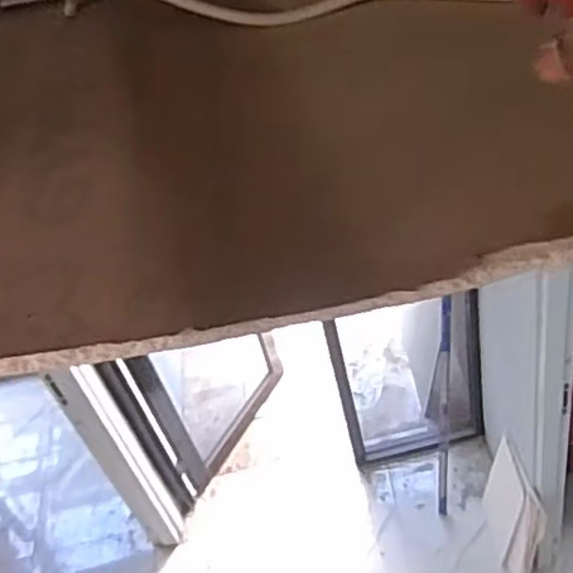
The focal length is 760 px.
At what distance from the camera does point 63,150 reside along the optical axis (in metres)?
0.514

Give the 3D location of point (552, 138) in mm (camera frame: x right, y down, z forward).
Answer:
(165, -93, 450)

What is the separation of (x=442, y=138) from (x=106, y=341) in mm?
237

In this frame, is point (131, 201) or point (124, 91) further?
point (124, 91)

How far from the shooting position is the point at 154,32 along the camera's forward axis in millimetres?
603

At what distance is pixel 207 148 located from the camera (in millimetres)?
502

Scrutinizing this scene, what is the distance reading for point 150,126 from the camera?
1.715 ft

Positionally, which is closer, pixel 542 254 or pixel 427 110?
pixel 542 254

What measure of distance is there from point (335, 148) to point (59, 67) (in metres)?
0.215

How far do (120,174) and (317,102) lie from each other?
0.139 meters

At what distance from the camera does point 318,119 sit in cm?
51.9

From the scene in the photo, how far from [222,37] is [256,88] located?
73 mm

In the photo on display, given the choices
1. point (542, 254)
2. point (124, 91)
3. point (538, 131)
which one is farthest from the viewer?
point (124, 91)

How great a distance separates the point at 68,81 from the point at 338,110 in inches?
7.49

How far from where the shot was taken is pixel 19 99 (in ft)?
1.807

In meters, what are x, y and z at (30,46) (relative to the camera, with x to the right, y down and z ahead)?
(-0.180, -0.177, 0.598)

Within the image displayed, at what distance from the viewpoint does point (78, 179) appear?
0.496 m

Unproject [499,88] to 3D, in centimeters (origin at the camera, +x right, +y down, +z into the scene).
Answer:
(14.5, -13.5, 49.8)

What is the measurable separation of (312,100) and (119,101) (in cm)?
12.9

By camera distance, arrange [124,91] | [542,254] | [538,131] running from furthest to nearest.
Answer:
[124,91] → [538,131] → [542,254]

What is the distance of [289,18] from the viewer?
23.12 inches

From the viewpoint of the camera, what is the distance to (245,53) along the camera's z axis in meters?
0.573
